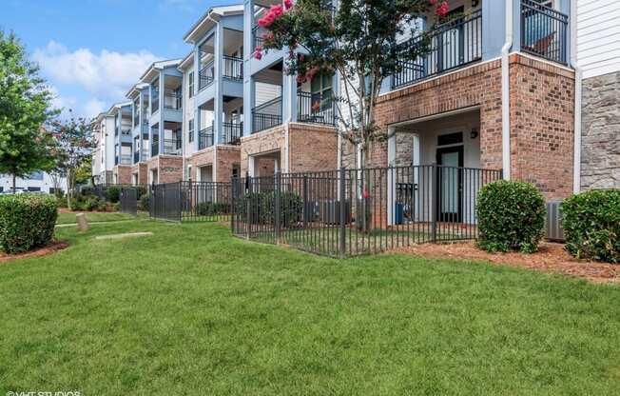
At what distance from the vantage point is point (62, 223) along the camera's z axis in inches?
652

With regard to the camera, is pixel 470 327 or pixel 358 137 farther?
pixel 358 137

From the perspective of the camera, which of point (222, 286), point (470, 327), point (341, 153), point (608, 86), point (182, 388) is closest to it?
point (182, 388)

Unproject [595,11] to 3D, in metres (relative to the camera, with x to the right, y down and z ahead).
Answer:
(6.03, -3.92, 8.77)

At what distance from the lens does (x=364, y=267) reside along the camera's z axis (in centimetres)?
602

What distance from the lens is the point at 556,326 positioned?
3666 millimetres

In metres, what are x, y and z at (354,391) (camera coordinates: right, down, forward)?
(0.30, 1.33, 2.85)

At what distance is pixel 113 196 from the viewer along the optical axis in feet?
89.9

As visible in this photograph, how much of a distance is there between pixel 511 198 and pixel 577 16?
527 cm

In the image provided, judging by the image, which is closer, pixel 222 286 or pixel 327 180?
pixel 222 286

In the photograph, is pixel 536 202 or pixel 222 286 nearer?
pixel 222 286

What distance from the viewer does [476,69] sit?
902cm

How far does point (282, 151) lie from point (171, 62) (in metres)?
18.5

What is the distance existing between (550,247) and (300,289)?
4974mm

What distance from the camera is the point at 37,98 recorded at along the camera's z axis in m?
13.7

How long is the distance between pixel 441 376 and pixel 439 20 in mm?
9005

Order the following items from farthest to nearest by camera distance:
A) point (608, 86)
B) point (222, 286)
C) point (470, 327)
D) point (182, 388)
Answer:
point (608, 86), point (222, 286), point (470, 327), point (182, 388)

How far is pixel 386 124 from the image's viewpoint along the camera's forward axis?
11.6 metres

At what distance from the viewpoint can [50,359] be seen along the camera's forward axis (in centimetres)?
353

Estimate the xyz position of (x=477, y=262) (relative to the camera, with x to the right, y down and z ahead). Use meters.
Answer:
(2.48, 0.95, 6.13)

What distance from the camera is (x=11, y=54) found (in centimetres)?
1373

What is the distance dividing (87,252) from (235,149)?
13.2m

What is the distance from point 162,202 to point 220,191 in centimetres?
242
